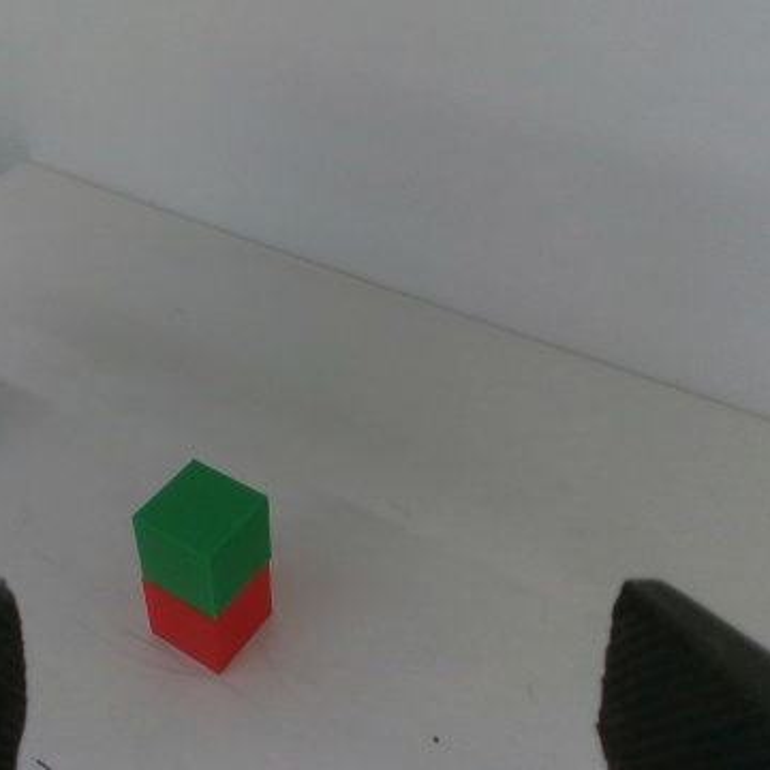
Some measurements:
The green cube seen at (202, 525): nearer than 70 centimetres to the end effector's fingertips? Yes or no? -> yes
